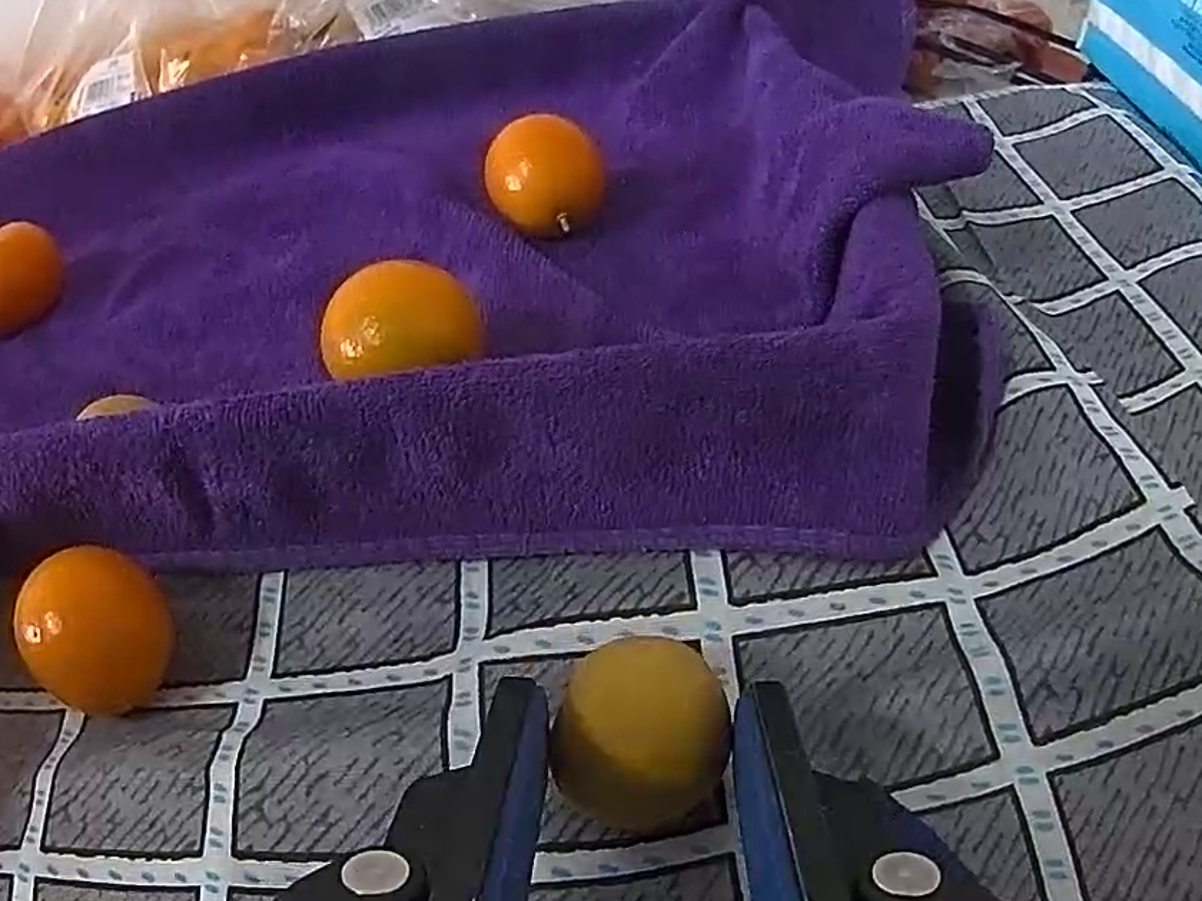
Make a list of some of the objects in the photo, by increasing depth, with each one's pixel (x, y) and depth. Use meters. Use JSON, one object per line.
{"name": "orange fruit", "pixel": [92, 627], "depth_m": 0.131}
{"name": "orange fruit", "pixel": [391, 315], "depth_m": 0.167}
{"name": "orange fruit", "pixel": [544, 173], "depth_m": 0.213}
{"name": "orange fruit", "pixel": [175, 56], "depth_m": 0.322}

